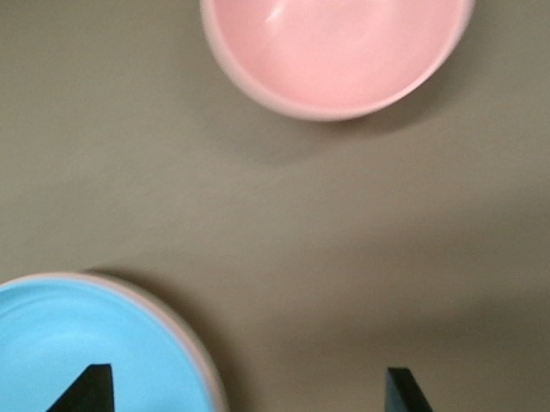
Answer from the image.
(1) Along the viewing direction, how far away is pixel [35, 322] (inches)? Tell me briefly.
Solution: The distance between the lens and pixel [35, 322] is 12.2in.
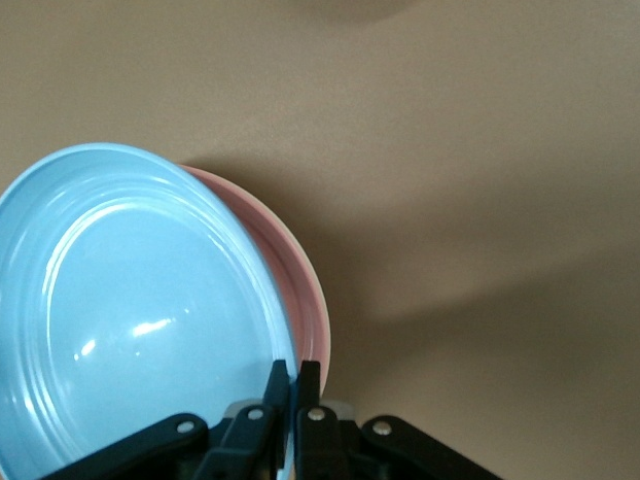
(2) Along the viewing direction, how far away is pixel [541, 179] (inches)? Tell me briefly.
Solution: The distance between the lens and pixel [541, 179] is 8.4in.
